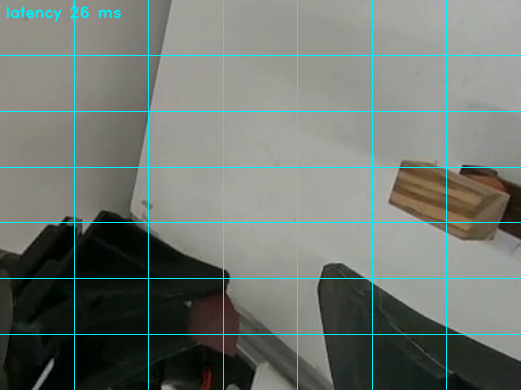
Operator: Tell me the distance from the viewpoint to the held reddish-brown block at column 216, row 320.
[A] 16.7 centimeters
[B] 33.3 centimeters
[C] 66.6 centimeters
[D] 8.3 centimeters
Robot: B
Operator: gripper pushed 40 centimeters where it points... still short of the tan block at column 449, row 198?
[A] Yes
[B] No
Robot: B
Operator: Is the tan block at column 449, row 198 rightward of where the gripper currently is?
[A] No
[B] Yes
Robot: B
